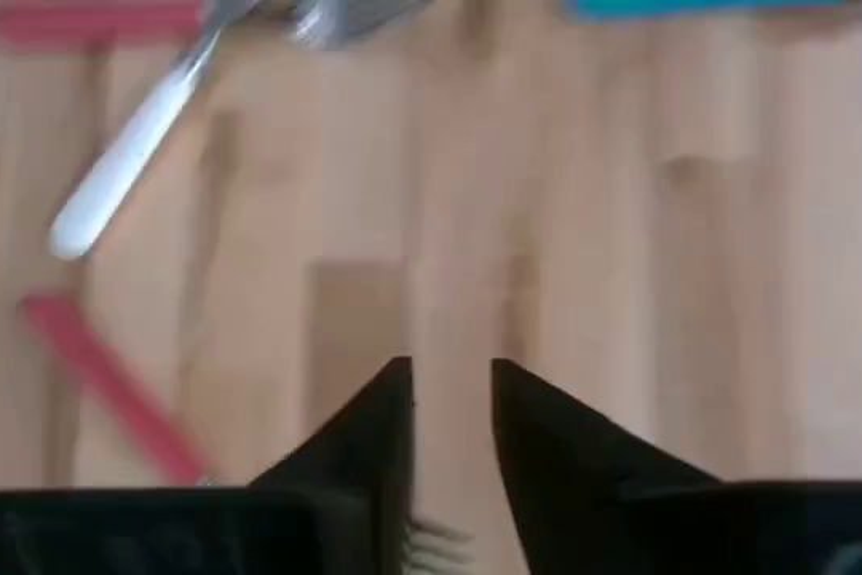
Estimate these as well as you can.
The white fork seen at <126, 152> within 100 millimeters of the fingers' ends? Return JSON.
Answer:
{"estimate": false}
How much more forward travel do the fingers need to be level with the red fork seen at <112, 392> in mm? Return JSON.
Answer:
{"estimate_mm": 76}
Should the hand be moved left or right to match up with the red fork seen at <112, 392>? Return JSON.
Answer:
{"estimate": "left"}
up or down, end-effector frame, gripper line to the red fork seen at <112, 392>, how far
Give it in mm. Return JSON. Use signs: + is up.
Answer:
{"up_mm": -52}
